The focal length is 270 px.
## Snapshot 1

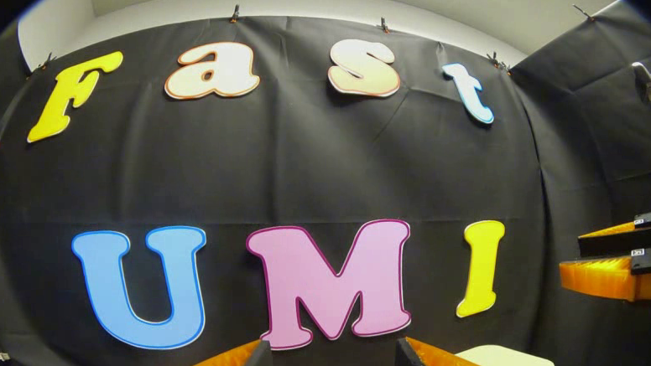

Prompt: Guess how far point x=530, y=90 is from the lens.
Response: Approximately 85.0 centimeters

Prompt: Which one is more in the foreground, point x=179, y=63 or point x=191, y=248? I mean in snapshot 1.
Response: Point x=191, y=248

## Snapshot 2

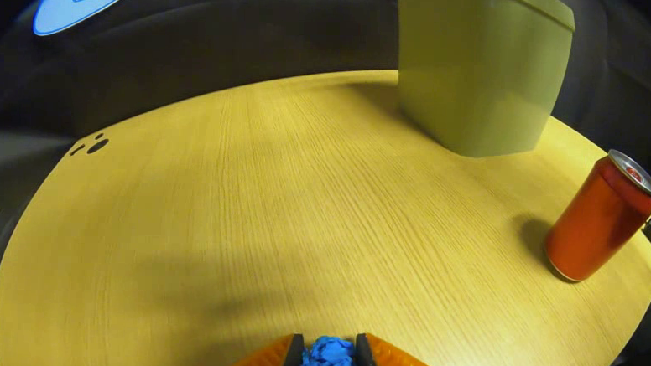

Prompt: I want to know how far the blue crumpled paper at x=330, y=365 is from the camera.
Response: Approximately 9.9 centimeters

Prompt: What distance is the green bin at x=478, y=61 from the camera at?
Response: Approximately 21.8 centimeters

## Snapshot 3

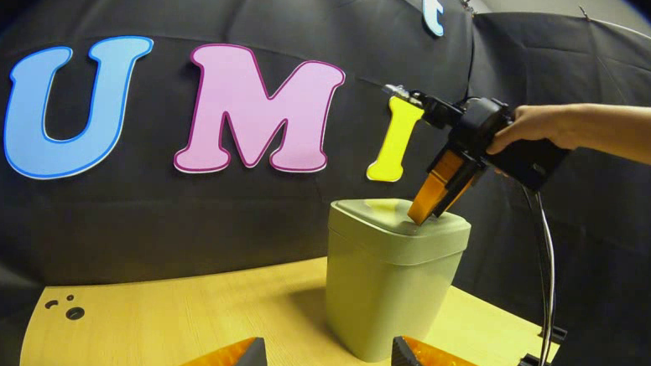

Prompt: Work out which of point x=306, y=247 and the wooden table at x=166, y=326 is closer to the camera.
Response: The wooden table at x=166, y=326

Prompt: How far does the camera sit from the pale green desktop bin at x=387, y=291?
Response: Approximately 35.3 centimeters

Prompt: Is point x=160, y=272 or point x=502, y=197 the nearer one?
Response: Point x=160, y=272

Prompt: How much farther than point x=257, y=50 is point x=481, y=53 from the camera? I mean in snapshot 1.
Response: Approximately 27.4 centimeters

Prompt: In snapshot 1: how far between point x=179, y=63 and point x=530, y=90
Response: Approximately 128.1 centimeters

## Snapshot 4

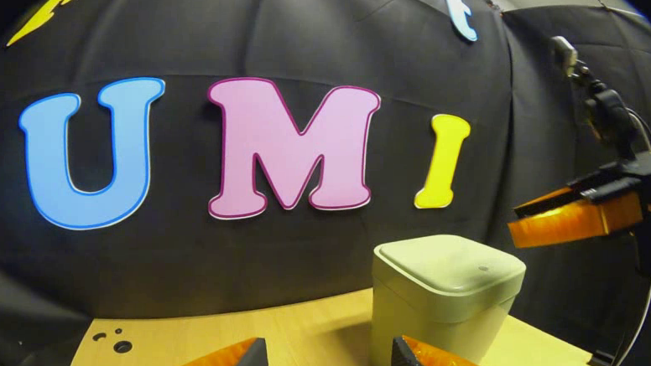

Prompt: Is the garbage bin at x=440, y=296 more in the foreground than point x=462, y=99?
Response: Yep

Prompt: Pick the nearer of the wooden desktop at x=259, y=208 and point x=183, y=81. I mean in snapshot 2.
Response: The wooden desktop at x=259, y=208

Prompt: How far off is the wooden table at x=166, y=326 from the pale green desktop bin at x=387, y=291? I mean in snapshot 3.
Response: Approximately 43.0 centimeters

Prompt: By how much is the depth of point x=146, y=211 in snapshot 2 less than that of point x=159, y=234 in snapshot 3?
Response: 27.3 centimeters

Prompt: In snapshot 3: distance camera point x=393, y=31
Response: Approximately 64.1 centimeters

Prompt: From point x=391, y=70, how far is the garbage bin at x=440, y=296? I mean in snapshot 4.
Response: Approximately 53.6 centimeters

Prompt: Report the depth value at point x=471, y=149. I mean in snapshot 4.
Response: Approximately 73.0 centimeters

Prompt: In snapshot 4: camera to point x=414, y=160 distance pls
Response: Approximately 63.9 centimeters

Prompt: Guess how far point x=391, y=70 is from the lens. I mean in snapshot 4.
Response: Approximately 56.3 centimeters

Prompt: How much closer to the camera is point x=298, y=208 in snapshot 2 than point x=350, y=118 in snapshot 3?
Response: 43.6 centimeters

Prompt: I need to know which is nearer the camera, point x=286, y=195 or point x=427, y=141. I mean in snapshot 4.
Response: Point x=286, y=195

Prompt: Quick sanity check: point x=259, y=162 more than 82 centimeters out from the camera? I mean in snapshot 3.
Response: Nope

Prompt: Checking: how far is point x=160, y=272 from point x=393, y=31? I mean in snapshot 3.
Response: Approximately 94.7 centimeters

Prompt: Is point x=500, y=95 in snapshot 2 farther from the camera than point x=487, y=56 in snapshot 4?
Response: Nope

